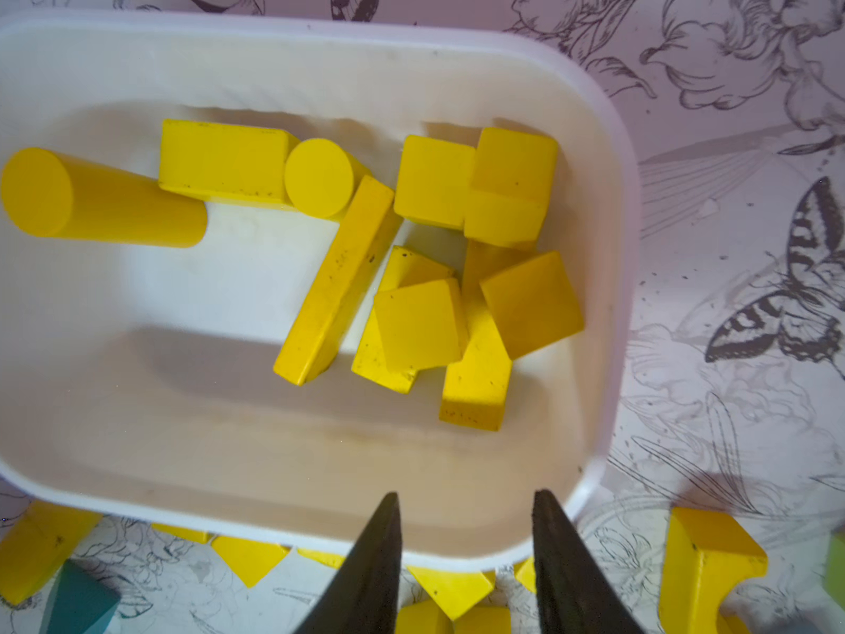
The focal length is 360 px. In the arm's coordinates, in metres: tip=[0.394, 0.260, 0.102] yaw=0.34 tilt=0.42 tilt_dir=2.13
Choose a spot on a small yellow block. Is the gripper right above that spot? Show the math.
Small yellow block: pixel (367, 230)
Where the gripper would land: (482, 417)
Error right in the picture ≈ -0.049 m
Error up in the picture ≈ 0.079 m
Picture right, in the arm's axes = (cos(yaw), sin(yaw)) = (cos(0.34), sin(0.34)) = (0.943, 0.333)
Picture up, in the arm's axes = (-sin(yaw), cos(yaw)) = (-0.333, 0.943)
Move = error right × picture right + error up × picture up = -0.049 × (0.943, 0.333) + 0.079 × (-0.333, 0.943) = (-0.073, 0.058) m
New position = tip + move = (0.394, 0.260) + (-0.073, 0.058) = (0.321, 0.318) m
Distance to move = √((-0.073)² + 0.058²) = 0.093 m
Lined up (within 0.02 m)? 0.093 ≥ 0.02, so no
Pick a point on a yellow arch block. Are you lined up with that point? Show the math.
Yellow arch block: pixel (713, 556)
Where the gripper would land: (482, 417)
Error right in the picture ≈ 0.100 m
Error up in the picture ≈ -0.050 m
Picture right, in the arm's axes = (cos(yaw), sin(yaw)) = (cos(0.34), sin(0.34)) = (0.943, 0.333)
Picture up, in the arm's axes = (-sin(yaw), cos(yaw)) = (-0.333, 0.943)
Move = error right × picture right + error up × picture up = 0.100 × (0.943, 0.333) + (-0.050) × (-0.333, 0.943) = (0.111, -0.014) m
New position = tip + move = (0.394, 0.260) + (0.111, -0.014) = (0.505, 0.246) m
Distance to move = √(0.111² + (-0.014)²) = 0.112 m
Lined up (within 0.02 m)? 0.112 ≥ 0.02, so no
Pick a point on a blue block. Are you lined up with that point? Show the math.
Blue block: pixel (82, 604)
Where the gripper would land: (482, 417)
Error right in the picture ≈ -0.229 m
Error up in the picture ≈ -0.115 m
Picture right, in the arm's axes = (cos(yaw), sin(yaw)) = (cos(0.34), sin(0.34)) = (0.943, 0.333)
Picture up, in the arm's axes = (-sin(yaw), cos(yaw)) = (-0.333, 0.943)
Move = error right × picture right + error up × picture up = -0.229 × (0.943, 0.333) + (-0.115) × (-0.333, 0.943) = (-0.178, -0.185) m
New position = tip + move = (0.394, 0.260) + (-0.178, -0.185) = (0.216, 0.075) m
Distance to move = √((-0.178)² + (-0.185)²) = 0.257 m
Lined up (within 0.02 m)? 0.257 ≥ 0.02, so no
